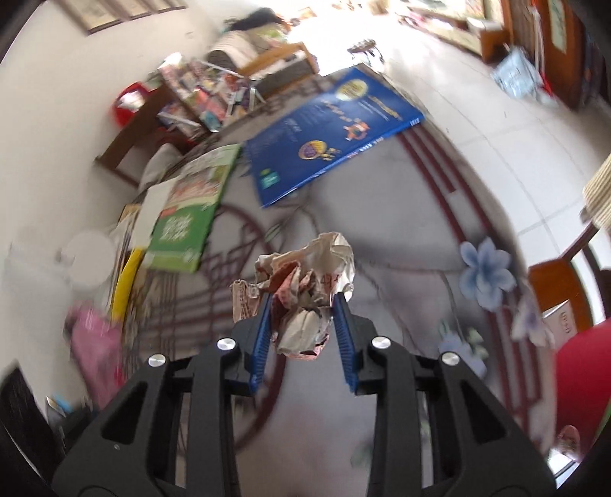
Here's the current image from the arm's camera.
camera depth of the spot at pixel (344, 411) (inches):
6.5
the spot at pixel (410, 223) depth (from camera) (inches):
8.4
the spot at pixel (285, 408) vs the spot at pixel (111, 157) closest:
spot at pixel (285, 408)
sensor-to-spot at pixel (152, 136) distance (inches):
28.5
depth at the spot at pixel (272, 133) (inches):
14.7
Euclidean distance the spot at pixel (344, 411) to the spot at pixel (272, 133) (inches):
15.9
